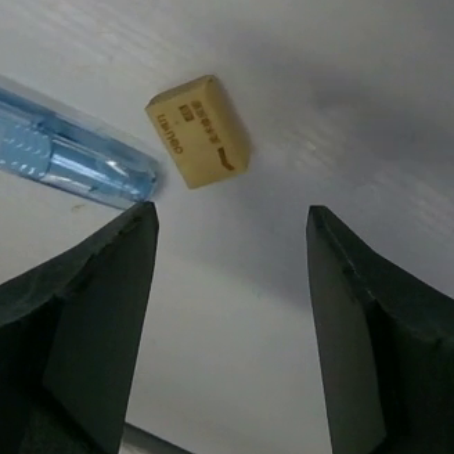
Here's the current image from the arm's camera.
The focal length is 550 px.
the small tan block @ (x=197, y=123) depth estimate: 172 millimeters
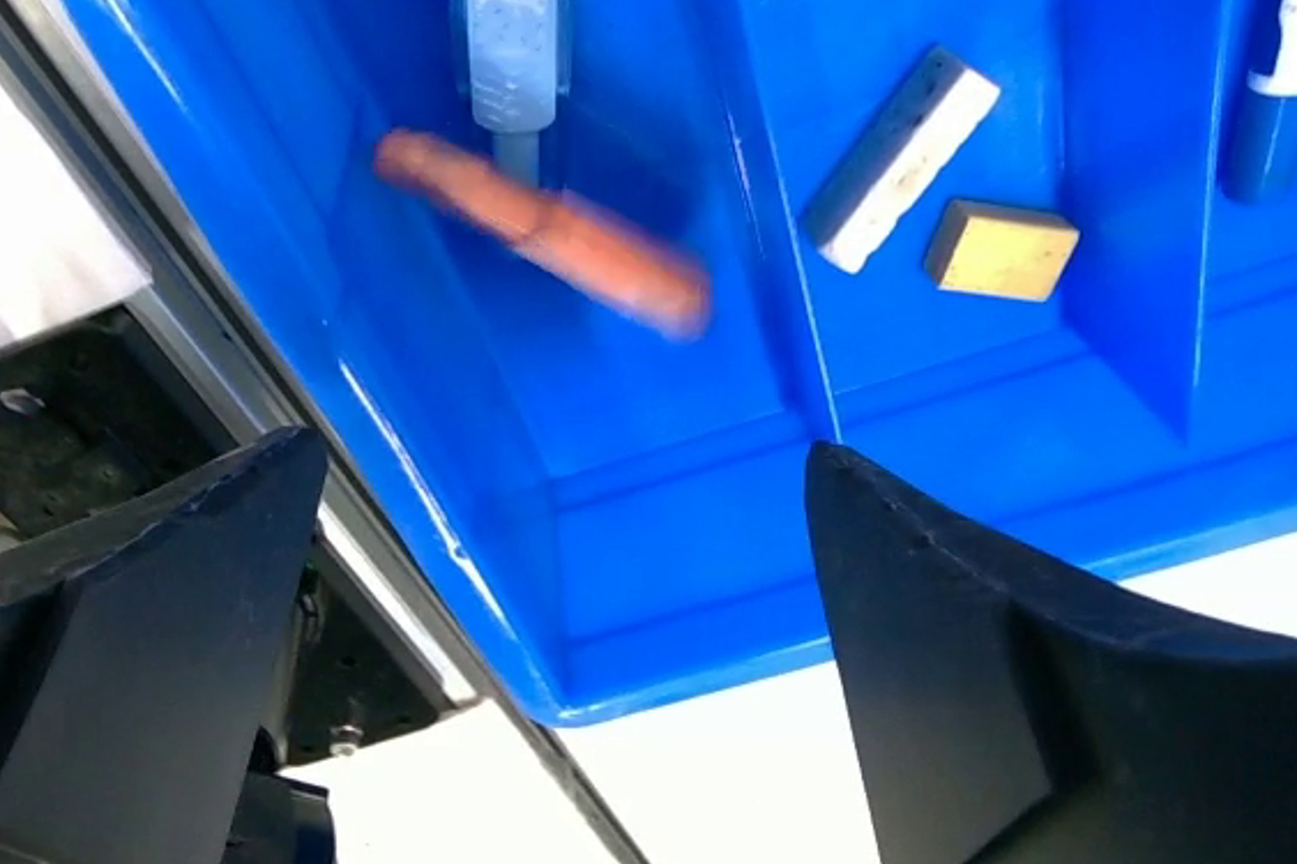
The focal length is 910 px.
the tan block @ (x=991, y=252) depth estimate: 233 millimeters
